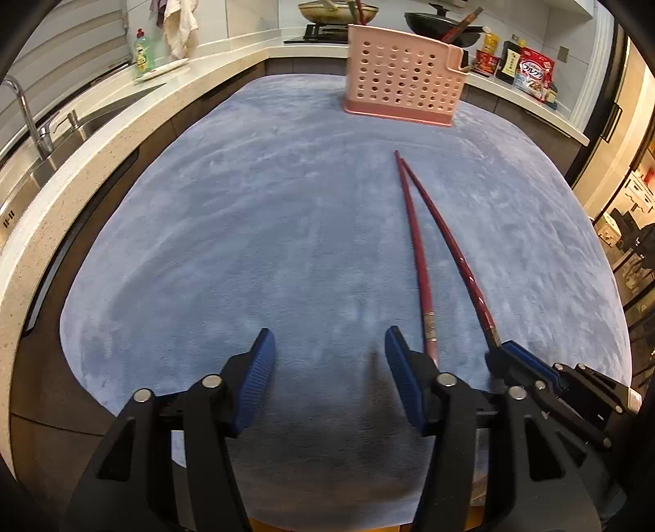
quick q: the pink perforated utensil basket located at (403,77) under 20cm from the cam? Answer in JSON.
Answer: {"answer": false}
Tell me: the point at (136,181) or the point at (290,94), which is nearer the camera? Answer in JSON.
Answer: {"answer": "point at (136,181)"}
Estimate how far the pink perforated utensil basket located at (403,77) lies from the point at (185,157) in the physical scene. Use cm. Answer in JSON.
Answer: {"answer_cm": 31.4}
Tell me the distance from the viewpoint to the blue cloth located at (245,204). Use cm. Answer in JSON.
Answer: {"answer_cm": 20.6}
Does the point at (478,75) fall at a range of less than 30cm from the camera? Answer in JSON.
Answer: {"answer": false}
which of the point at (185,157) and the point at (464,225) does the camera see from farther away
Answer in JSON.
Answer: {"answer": "point at (185,157)"}
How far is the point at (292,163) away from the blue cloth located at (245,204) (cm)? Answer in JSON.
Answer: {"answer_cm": 7.3}
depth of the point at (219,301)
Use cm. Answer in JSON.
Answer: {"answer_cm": 15.6}
